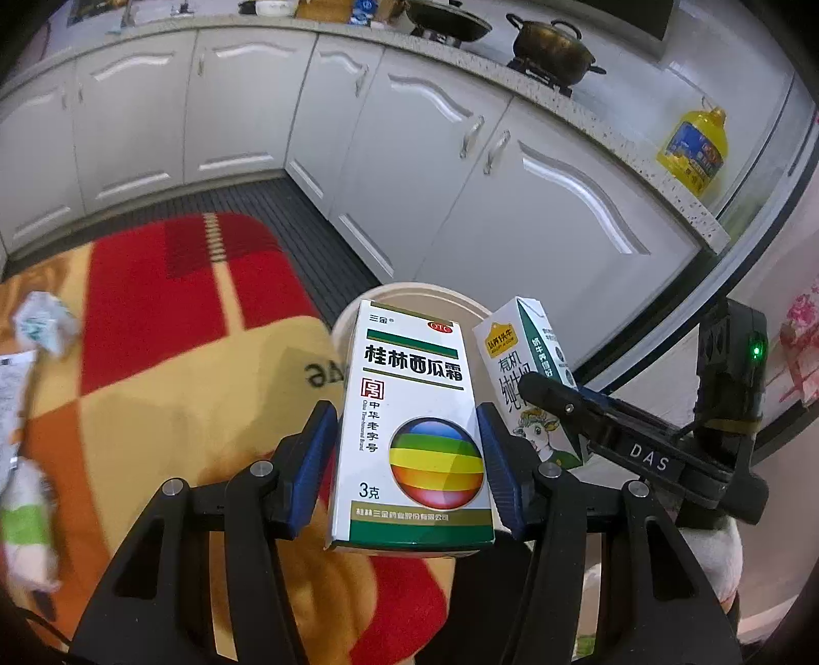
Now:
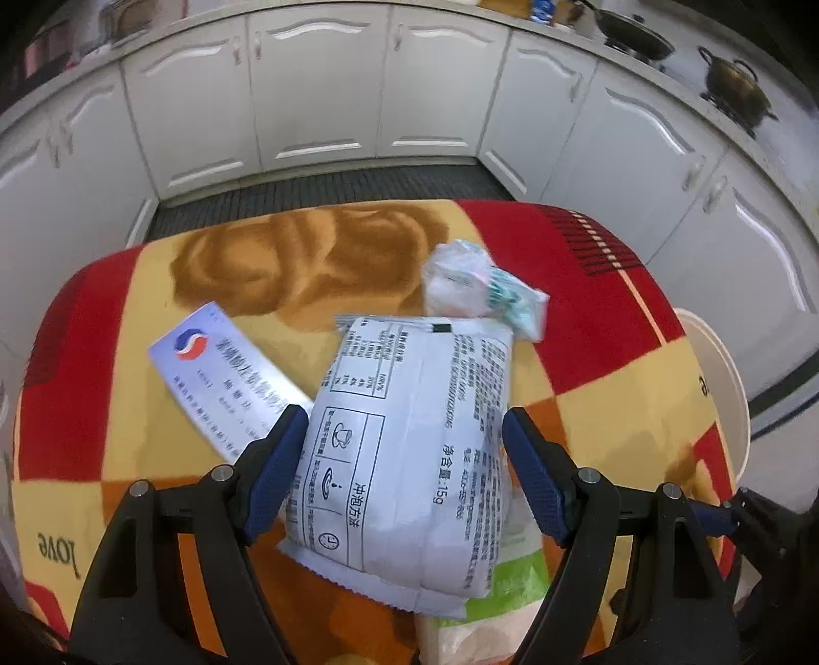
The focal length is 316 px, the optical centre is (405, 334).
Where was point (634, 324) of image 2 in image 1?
[197, 318]
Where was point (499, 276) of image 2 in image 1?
[38, 312]
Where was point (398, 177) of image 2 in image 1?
[204, 201]
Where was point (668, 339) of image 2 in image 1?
[250, 326]
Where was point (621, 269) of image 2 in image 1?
[221, 261]
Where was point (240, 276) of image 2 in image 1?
out of view
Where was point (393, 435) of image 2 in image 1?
out of view
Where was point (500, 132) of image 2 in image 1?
[301, 140]
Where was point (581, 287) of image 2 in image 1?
[150, 294]
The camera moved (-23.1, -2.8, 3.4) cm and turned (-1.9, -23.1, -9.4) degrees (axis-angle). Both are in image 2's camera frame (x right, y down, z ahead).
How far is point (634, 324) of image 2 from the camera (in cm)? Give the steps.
Same point in image 1: (197, 318)
Lens distortion: too large to triangulate
Depth by eye ≈ 19.3 cm
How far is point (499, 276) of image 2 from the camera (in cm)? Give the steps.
Same point in image 1: (38, 312)
Lens distortion: too large to triangulate
Depth by eye ≈ 14.8 cm
